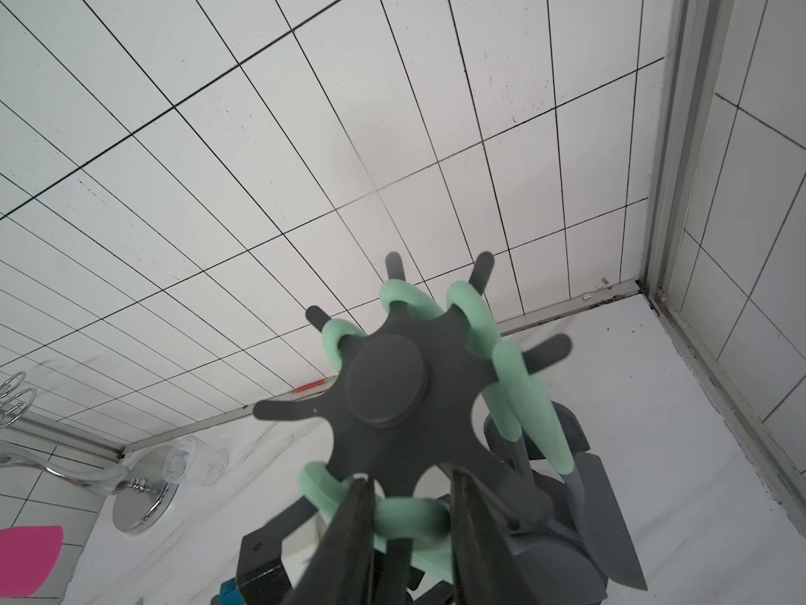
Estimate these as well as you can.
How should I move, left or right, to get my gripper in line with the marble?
right
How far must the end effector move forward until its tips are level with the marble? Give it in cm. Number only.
13.7
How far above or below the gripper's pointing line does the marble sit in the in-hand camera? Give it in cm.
26.2 down
